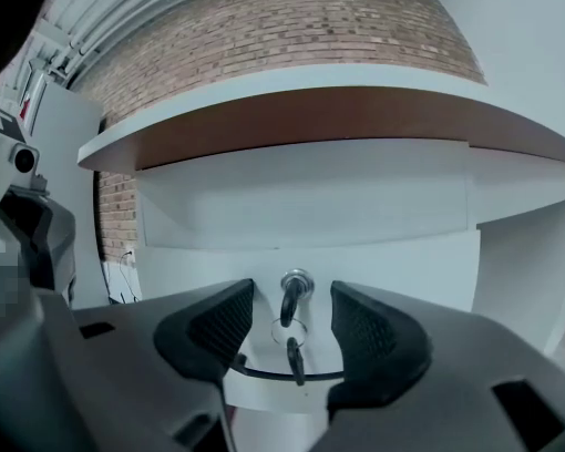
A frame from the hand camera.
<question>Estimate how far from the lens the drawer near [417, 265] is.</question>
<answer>4.0 inches.</answer>
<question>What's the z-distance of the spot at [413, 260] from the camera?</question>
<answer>4.0 inches.</answer>
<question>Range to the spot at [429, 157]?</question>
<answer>3.7 inches.</answer>
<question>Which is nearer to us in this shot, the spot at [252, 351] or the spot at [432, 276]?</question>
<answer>The spot at [432, 276].</answer>
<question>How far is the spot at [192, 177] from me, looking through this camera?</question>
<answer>5.0 inches.</answer>
